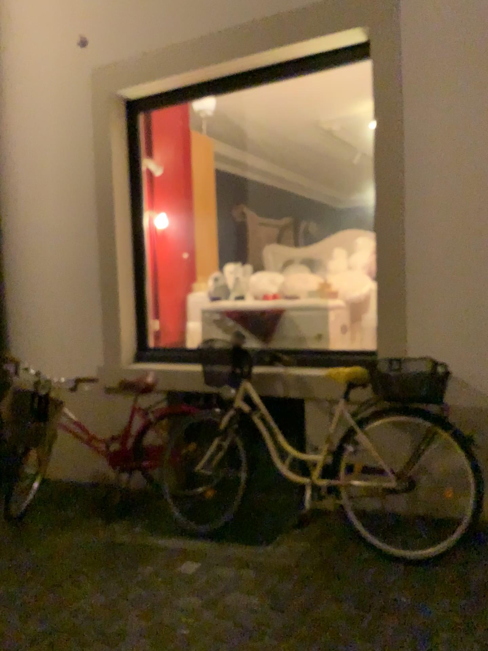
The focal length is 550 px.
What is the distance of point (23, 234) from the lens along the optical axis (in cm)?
436

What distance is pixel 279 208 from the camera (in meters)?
3.56

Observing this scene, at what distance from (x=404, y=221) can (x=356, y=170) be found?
0.53 m

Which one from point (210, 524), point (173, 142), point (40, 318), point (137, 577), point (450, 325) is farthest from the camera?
point (173, 142)

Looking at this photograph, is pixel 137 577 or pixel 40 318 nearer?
pixel 137 577

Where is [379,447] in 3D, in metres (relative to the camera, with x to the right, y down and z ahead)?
(0.74, 0.70, 2.99)

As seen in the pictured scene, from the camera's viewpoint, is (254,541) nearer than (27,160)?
Yes

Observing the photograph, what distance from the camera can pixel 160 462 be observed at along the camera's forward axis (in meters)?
3.59

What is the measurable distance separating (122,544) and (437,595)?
1.67 m

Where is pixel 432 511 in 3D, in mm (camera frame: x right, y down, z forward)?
(961, 979, 2793)

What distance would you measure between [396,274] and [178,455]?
177cm

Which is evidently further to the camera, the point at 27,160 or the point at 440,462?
the point at 27,160

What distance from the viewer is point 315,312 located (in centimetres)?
355

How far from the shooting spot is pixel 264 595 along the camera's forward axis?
241cm

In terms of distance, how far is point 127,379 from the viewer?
3.85m

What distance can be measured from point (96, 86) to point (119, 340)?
183cm

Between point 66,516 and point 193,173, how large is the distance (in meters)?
2.64

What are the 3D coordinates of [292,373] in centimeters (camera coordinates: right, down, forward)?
(30, 33, 329)

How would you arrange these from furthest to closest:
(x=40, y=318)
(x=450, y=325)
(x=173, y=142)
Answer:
(x=173, y=142) > (x=40, y=318) > (x=450, y=325)

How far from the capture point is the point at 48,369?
170 inches

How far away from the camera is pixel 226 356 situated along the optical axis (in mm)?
3332

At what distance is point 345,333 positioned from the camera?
345 centimetres

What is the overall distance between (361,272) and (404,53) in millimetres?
1219
